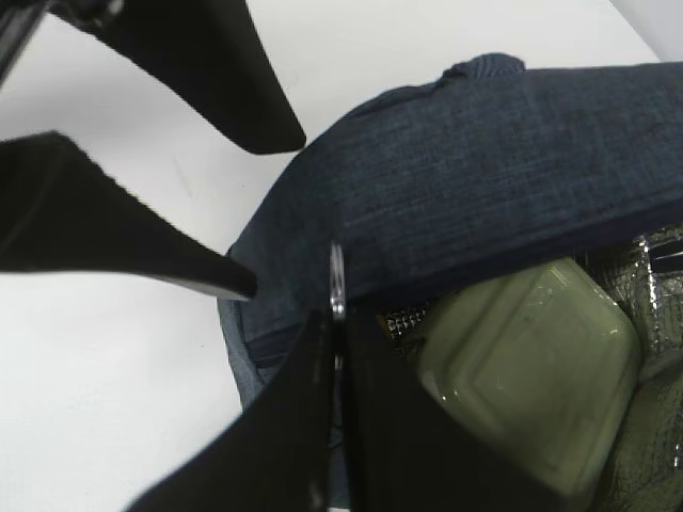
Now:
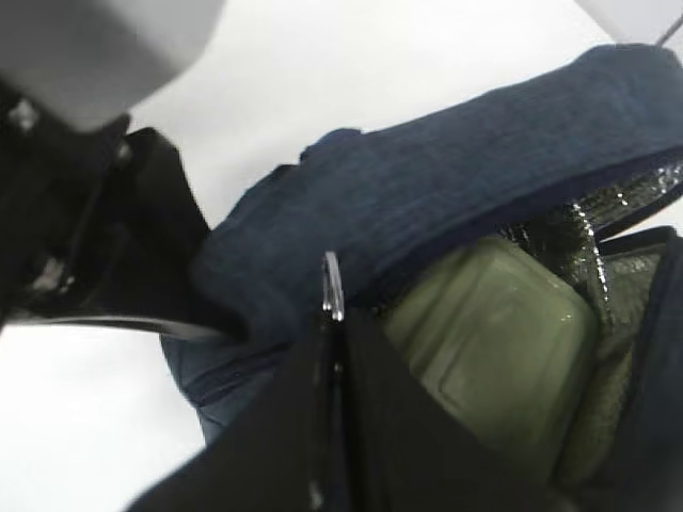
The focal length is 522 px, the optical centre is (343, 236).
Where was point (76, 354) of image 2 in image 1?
[130, 302]
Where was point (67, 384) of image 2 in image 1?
[120, 331]
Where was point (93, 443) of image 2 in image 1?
[142, 393]
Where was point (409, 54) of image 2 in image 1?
[478, 42]
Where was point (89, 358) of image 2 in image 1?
[143, 308]
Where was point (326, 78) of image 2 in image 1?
[393, 55]
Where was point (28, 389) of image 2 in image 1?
[79, 332]
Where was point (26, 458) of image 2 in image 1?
[72, 401]
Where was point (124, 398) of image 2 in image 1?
[176, 352]
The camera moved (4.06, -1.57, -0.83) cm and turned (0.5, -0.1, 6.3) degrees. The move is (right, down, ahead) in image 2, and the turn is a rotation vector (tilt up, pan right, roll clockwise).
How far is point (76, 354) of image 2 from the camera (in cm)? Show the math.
In image 1: (130, 302)
Lens distortion: small
Without the rotation = (130, 302) rotated by (-0.5, 0.1, -6.3) degrees = (140, 330)
Disparity in x = 140 - 76 = 64 px
Pixels from centre = 140 - 343 = -203 px
Depth = (focal length × move right - pixels from centre × move ahead) / disparity = (522 × 4.06 - (-203) × (-0.83)) / 64 = (2119.32 - 168.49) / 64 = 1950.83 / 64 = 30.5 cm
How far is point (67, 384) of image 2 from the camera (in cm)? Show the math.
In image 1: (120, 331)
Lens distortion: small
Without the rotation = (120, 331) rotated by (-0.5, 0.1, -6.3) degrees = (133, 360)
Disparity in x = 133 - 67 = 66 px
Pixels from centre = 133 - 343 = -210 px
Depth = (focal length × move right - pixels from centre × move ahead) / disparity = (522 × 4.06 - (-210) × (-0.83)) / 66 = (2119.32 - 174.3) / 66 = 1945.02 / 66 = 29.5 cm
